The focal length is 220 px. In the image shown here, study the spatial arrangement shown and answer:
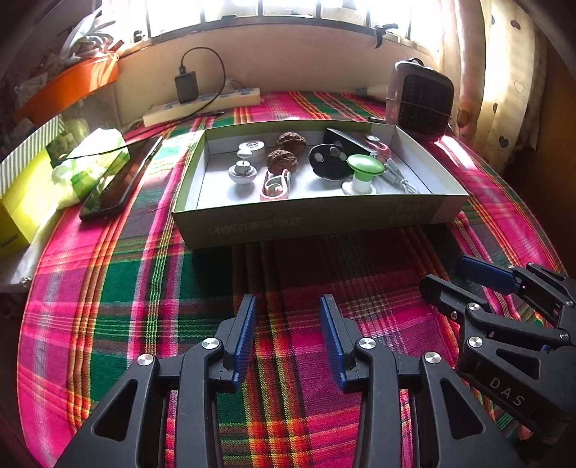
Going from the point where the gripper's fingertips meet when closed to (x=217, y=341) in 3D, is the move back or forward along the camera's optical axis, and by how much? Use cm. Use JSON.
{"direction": "back", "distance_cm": 5.3}

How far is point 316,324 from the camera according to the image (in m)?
0.12

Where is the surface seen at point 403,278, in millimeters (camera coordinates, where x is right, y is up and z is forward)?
(82, -24, 141)

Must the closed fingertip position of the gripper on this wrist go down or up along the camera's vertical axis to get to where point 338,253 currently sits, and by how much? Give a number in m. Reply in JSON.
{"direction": "up", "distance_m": 0.029}

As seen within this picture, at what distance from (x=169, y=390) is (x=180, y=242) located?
11.8 centimetres

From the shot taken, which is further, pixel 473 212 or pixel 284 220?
pixel 473 212

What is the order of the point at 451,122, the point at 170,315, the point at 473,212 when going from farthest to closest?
the point at 451,122 > the point at 473,212 > the point at 170,315

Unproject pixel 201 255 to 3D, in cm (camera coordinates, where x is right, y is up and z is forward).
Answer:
(-6.3, -0.8, 15.2)

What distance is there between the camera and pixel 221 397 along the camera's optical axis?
94 mm

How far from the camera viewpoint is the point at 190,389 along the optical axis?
0.173ft

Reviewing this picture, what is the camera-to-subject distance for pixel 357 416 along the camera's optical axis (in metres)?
0.09

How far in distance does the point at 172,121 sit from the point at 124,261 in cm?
34.7

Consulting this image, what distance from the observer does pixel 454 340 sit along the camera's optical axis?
10.8 centimetres

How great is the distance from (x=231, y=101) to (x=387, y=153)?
322mm

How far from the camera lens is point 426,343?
11.0 centimetres

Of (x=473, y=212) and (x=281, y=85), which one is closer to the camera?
(x=473, y=212)

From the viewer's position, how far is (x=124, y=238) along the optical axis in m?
0.16

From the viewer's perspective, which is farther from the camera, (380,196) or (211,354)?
(380,196)

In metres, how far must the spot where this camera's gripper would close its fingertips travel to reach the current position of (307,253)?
0.04

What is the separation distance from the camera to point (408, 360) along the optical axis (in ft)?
0.23

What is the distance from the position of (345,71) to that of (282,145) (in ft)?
1.47

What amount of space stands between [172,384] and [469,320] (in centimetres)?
13.7

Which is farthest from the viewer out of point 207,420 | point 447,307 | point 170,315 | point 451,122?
point 451,122

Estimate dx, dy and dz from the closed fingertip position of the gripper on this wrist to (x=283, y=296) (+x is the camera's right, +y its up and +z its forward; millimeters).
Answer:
(-2, 3, 3)

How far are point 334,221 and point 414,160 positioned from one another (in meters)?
0.16

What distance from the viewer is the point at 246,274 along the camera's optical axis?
0.14 m

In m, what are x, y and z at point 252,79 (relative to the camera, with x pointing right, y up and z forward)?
(-0.088, 0.413, 0.438)
